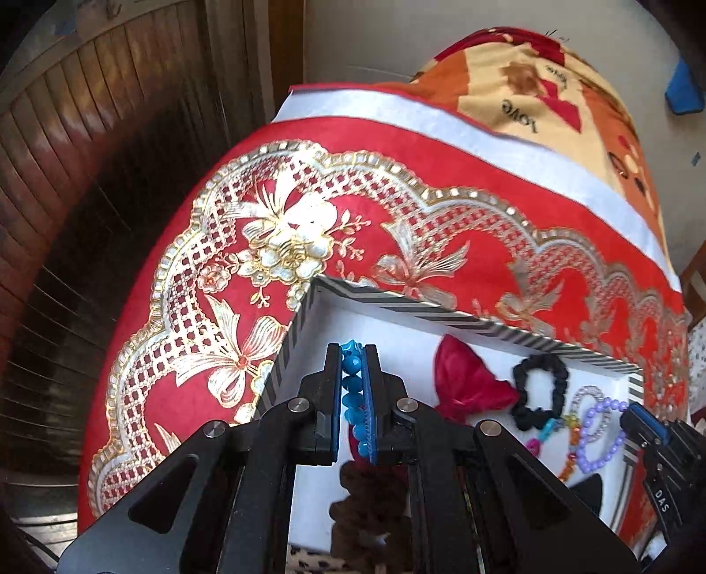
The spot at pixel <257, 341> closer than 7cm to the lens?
No
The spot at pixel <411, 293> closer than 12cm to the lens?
No
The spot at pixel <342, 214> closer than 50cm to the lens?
Yes
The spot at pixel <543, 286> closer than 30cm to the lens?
Yes
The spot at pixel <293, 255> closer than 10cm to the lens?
No
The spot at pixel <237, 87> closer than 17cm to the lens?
No
